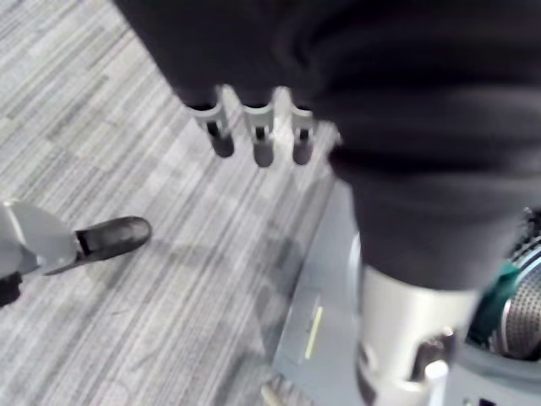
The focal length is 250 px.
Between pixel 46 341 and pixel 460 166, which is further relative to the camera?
pixel 46 341

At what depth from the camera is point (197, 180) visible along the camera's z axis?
1.906 feet

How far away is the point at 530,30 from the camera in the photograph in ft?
0.116

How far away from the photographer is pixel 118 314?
1.544 ft

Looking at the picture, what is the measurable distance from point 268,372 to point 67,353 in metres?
0.384

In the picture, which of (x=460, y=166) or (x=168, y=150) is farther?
(x=168, y=150)

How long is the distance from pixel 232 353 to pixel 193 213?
0.312 m

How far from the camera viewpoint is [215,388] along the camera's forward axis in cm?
51.6

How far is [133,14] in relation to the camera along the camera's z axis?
2.55 inches

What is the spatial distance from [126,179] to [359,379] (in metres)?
0.558

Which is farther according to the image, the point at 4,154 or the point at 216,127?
the point at 4,154

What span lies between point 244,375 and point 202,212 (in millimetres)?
364

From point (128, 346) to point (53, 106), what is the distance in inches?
18.80

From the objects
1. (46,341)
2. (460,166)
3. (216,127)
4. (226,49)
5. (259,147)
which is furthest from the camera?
(46,341)

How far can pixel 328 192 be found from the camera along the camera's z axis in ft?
2.395

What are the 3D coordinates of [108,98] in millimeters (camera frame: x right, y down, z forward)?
(-352, -229, 534)

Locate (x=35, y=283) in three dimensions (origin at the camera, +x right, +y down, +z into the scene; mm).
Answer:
(-410, 128, 430)

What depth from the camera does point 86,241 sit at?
0.438m

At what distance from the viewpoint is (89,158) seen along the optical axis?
499mm

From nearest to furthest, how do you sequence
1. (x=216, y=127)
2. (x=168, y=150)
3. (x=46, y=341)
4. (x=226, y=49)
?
(x=226, y=49) → (x=216, y=127) → (x=46, y=341) → (x=168, y=150)

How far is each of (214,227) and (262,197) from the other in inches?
5.69

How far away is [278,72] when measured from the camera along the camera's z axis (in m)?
0.068

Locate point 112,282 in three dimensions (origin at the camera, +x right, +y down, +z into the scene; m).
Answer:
(-0.309, 0.139, 0.477)
